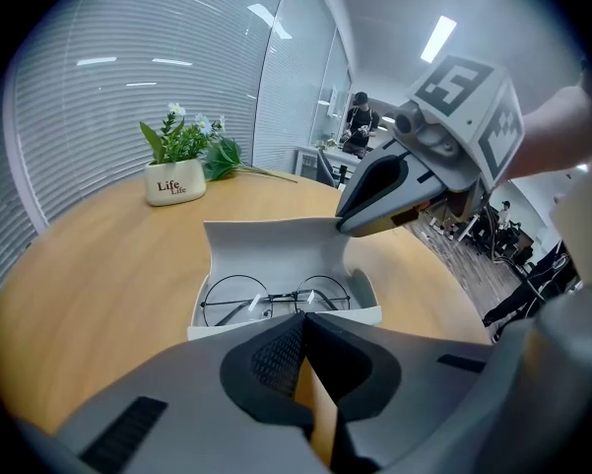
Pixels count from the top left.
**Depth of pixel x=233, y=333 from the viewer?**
Roughly 6.9 centimetres.

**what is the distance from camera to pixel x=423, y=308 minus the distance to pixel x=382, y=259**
About -6.9 centimetres.

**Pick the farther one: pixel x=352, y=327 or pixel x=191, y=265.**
I'd go with pixel x=191, y=265.

